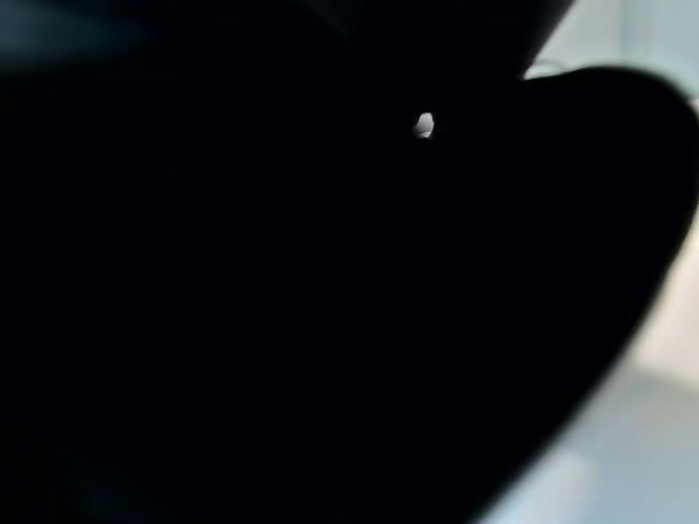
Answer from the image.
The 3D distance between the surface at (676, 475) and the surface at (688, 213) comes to 13.0cm.
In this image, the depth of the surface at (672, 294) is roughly 17.3cm.
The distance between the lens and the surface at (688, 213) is 17.8cm.
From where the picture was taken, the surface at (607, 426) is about 22.9cm away.
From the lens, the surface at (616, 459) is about 21.2cm away.
